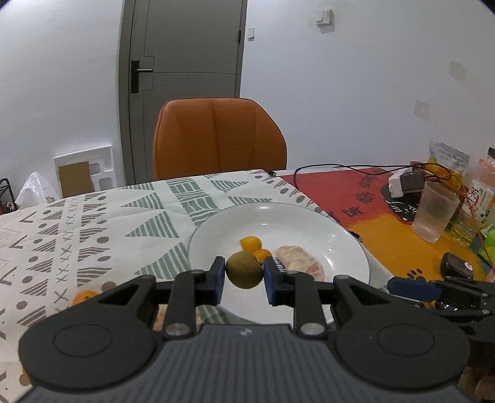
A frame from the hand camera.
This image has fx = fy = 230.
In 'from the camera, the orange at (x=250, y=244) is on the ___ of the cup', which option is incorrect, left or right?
Right.
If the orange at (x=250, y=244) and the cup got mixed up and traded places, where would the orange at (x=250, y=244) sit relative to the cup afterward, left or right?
Right.
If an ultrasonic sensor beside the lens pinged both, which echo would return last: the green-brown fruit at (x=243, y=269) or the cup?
The cup.
